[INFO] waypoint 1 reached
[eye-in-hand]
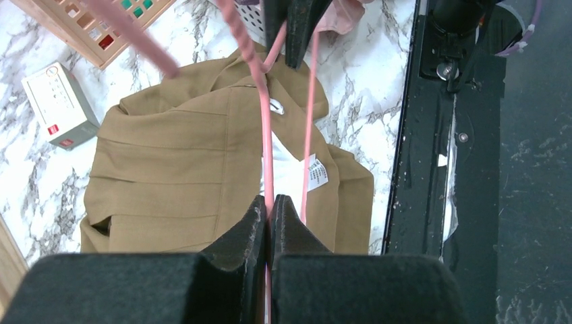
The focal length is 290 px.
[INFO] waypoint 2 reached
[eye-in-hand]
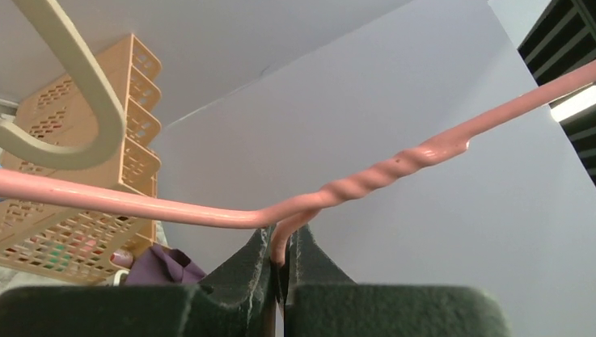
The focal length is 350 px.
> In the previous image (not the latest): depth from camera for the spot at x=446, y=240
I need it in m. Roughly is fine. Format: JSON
{"result_m": 0.34}
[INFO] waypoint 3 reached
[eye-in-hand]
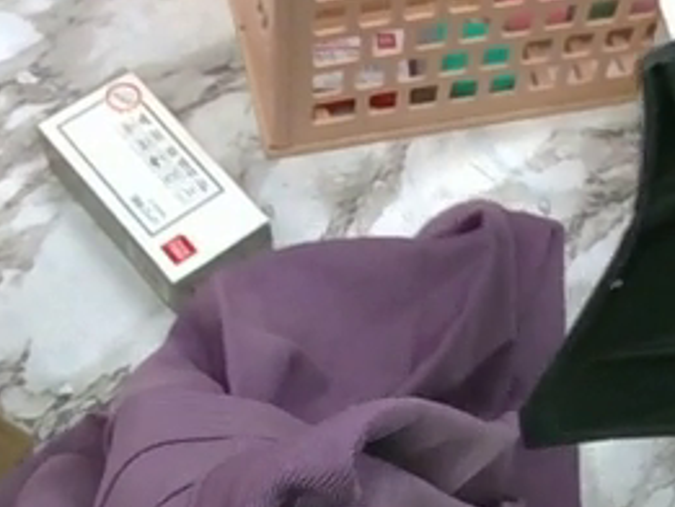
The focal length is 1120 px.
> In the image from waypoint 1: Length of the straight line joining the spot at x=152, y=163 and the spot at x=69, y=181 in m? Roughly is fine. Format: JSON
{"result_m": 0.16}
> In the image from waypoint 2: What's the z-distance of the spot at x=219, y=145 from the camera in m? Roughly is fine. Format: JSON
{"result_m": 0.95}
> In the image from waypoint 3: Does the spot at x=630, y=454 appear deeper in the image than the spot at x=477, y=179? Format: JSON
{"result": false}
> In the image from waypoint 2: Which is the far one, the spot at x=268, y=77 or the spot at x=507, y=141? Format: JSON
{"result": "spot at x=268, y=77"}
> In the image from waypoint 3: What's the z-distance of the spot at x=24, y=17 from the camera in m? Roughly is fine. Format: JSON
{"result_m": 0.62}
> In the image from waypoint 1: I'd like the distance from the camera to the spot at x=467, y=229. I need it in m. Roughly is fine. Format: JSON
{"result_m": 0.34}
